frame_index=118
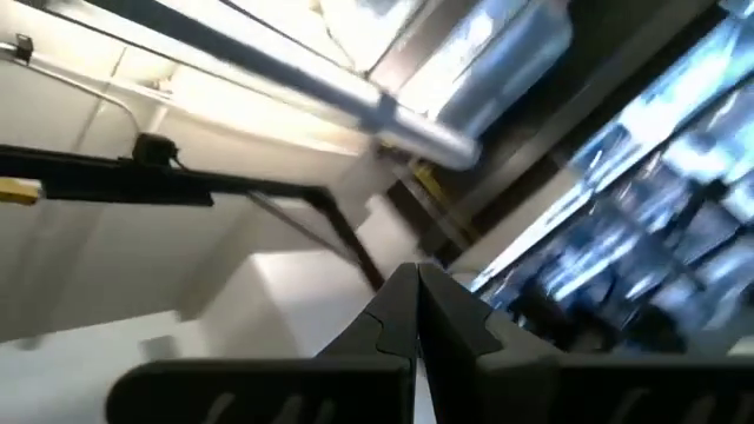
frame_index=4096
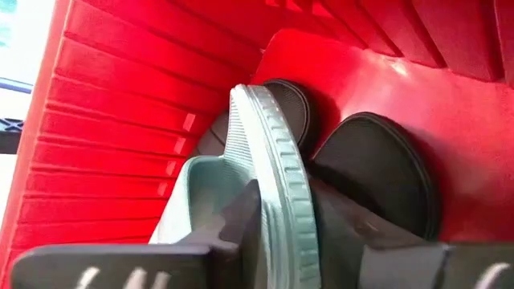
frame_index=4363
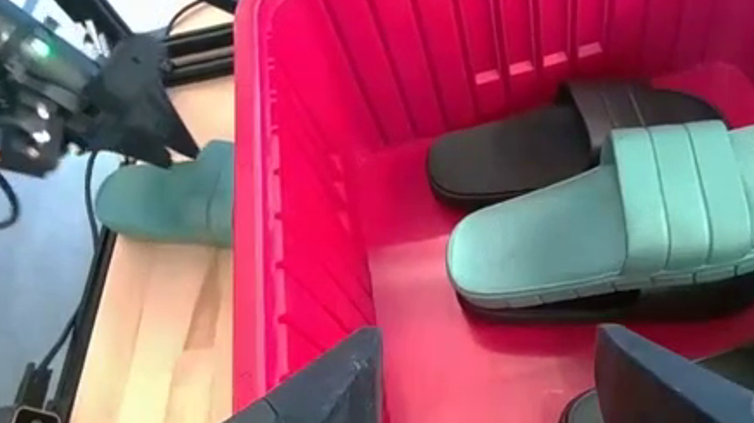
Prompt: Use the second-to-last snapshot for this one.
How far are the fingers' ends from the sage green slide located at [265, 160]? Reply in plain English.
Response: My estimate: 2 cm.

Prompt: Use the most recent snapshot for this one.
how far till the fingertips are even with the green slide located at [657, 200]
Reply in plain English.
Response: That'd be 24 cm.

